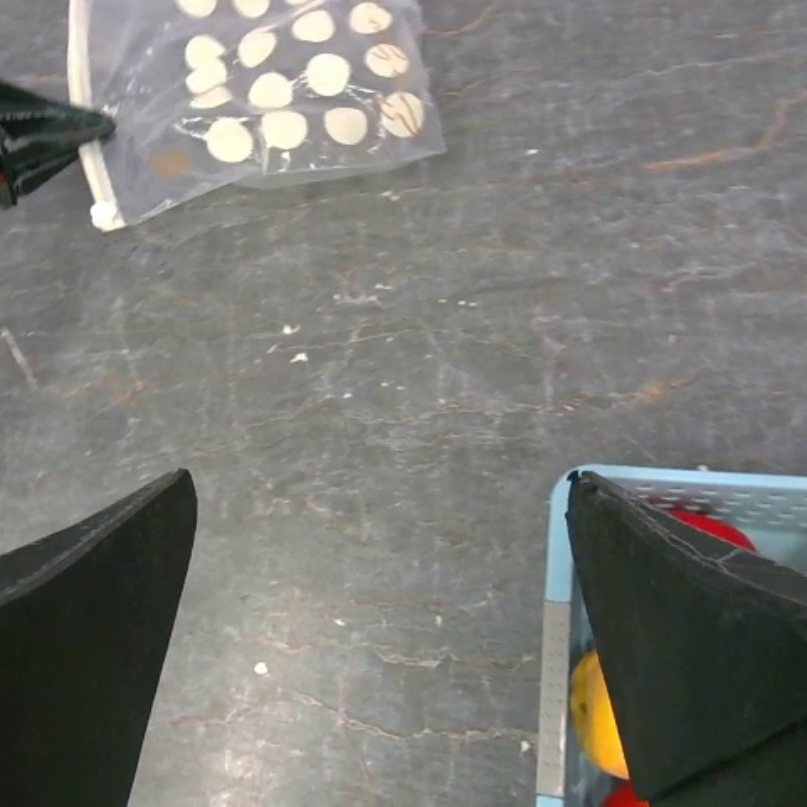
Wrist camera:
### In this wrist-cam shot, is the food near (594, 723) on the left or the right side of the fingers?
Right, judging by the image.

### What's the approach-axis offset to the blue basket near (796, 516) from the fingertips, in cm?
Approx. 8.3 centimeters.

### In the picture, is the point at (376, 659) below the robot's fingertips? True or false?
True.

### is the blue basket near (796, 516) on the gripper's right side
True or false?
true

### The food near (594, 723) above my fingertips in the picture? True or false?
False.

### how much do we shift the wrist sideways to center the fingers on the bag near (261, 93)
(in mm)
Best guess: 82 millimeters to the left.

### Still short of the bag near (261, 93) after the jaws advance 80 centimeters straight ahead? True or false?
false

